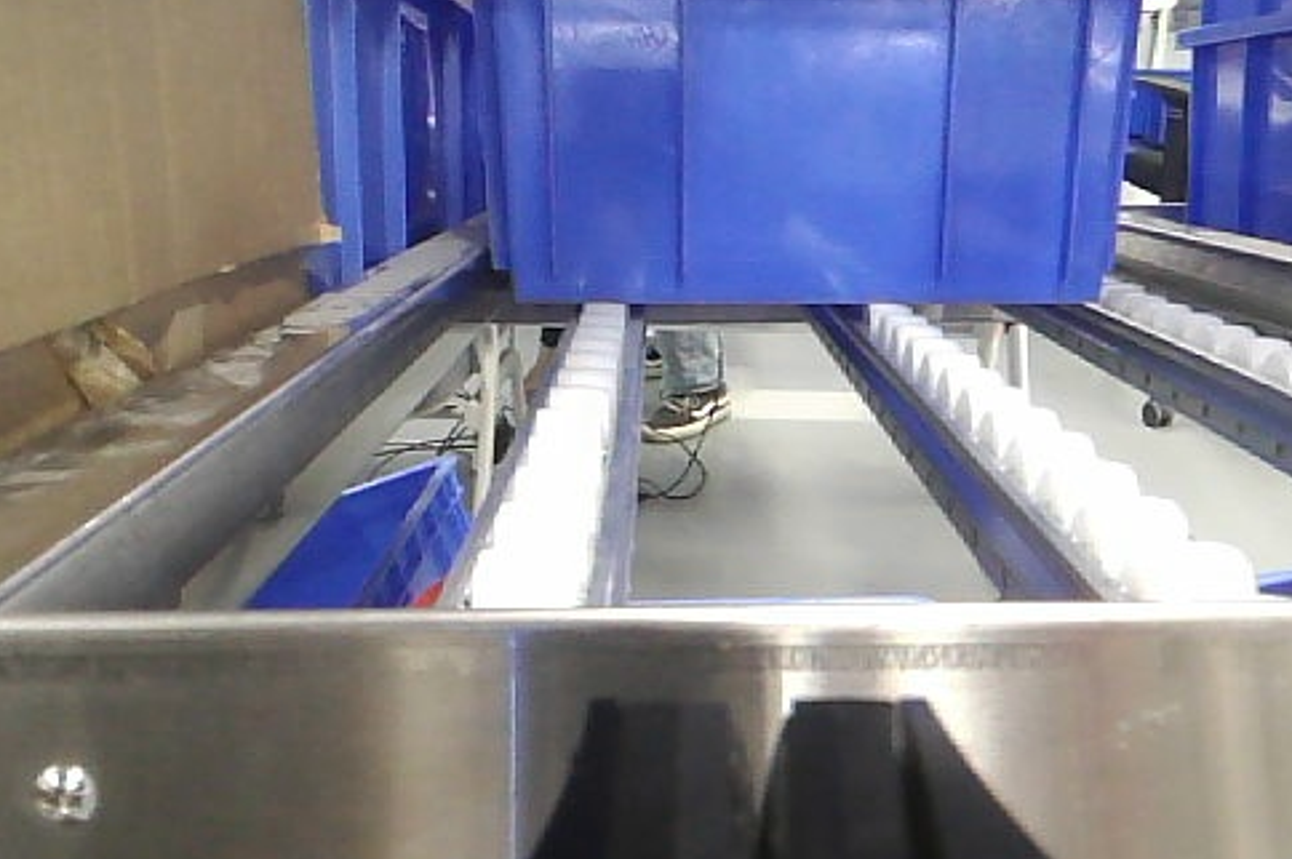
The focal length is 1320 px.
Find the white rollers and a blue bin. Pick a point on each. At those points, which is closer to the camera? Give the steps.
White rollers: at (561, 502), depth: about 34.4 cm
Blue bin: at (802, 116), depth: about 67.8 cm
Compare the depths: 34.4 < 67.8
Closer: white rollers
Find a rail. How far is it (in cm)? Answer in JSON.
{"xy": [244, 822], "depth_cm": 20.2}
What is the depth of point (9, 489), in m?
0.308
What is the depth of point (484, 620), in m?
0.205
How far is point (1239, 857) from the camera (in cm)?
20.6
